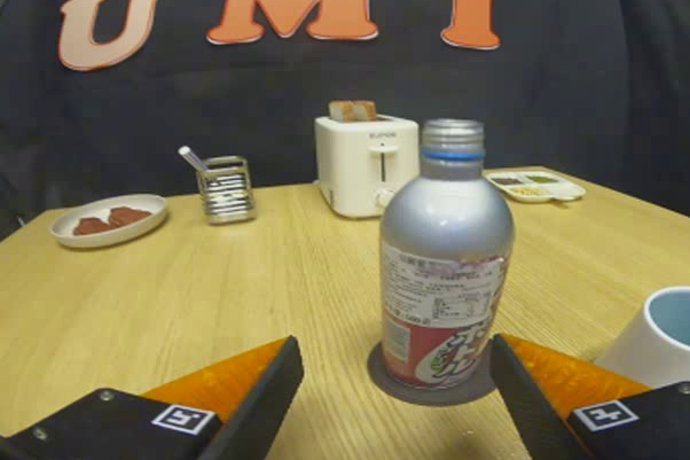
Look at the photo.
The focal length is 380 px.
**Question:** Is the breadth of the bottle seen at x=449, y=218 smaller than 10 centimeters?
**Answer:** yes

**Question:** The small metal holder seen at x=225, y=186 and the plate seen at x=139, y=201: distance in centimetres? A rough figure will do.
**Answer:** 21

